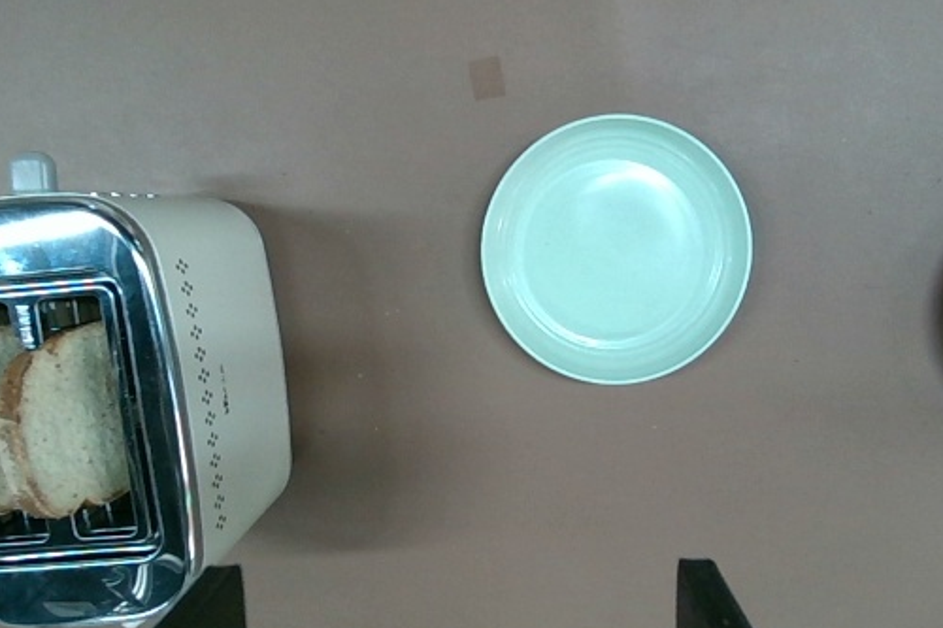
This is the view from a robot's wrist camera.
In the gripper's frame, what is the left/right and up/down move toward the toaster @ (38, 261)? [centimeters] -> 25 cm to the left / 6 cm up
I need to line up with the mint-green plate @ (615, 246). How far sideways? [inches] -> 3 in to the right
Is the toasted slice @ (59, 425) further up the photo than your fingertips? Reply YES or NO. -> YES
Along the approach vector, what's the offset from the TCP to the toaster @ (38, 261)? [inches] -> 9 in
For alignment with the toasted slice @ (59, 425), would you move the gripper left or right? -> Left
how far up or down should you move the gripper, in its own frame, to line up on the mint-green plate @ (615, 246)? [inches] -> 3 in up
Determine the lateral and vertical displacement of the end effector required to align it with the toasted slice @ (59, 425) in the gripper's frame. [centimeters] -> 23 cm to the left / 2 cm down
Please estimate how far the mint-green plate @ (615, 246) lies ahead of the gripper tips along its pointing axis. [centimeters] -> 40 cm
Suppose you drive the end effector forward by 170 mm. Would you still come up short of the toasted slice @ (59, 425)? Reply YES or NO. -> YES
